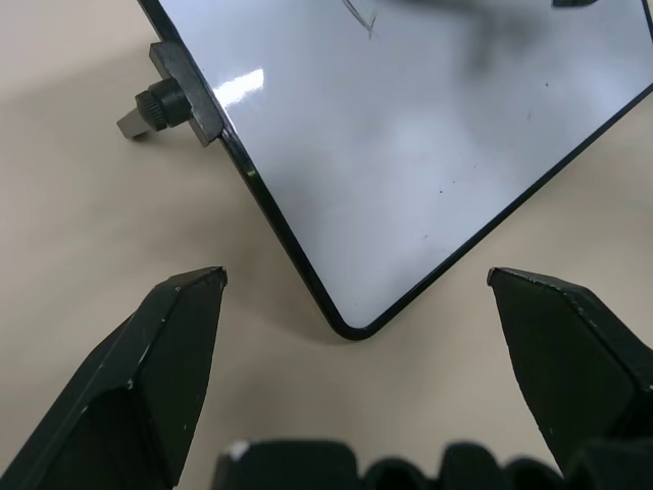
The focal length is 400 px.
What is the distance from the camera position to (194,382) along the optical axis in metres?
0.079

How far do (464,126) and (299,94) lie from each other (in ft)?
0.256

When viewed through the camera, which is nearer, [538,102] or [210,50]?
[210,50]

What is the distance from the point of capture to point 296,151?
0.470ft

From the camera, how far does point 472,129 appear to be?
179mm

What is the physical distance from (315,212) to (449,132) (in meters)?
0.073

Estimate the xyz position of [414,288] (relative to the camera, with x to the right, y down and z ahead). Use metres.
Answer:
(0.036, 0.017, 0.164)

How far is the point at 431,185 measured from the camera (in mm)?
168

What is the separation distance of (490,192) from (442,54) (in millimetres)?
64

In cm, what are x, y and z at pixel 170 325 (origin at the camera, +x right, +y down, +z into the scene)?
(-2.7, 1.3, 6.9)

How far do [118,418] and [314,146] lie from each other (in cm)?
11.0

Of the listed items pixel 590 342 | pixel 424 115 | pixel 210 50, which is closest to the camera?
pixel 590 342

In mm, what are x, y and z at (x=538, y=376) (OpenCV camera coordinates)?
(44, 27, 82)

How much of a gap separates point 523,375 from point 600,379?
0.90 inches

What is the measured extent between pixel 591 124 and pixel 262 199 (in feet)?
0.624

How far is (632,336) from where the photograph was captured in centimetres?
6.6

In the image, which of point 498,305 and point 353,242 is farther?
point 353,242

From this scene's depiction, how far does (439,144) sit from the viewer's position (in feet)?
0.560

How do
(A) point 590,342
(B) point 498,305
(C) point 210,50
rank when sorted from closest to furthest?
(A) point 590,342
(B) point 498,305
(C) point 210,50

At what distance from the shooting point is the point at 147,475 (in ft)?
0.215

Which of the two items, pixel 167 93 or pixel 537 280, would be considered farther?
pixel 167 93

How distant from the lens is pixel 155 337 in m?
0.065

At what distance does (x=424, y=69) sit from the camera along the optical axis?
0.168 meters
